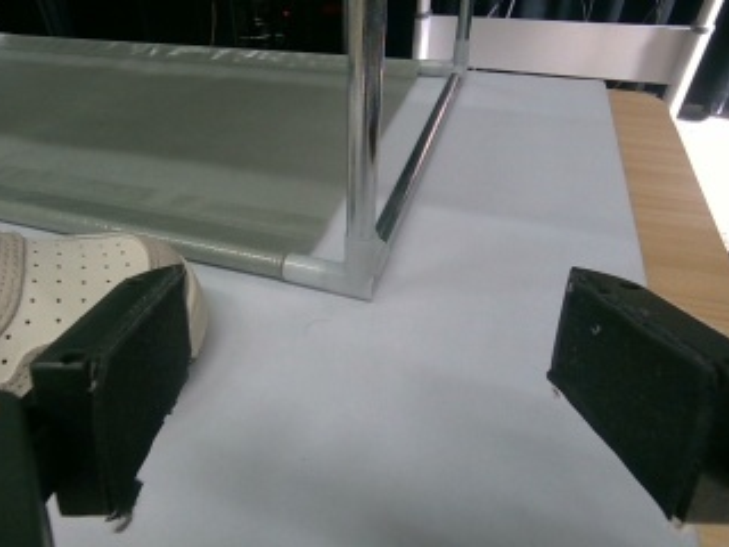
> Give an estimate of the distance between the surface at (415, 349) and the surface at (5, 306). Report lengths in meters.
0.122
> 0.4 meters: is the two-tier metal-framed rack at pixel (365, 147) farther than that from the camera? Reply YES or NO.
NO
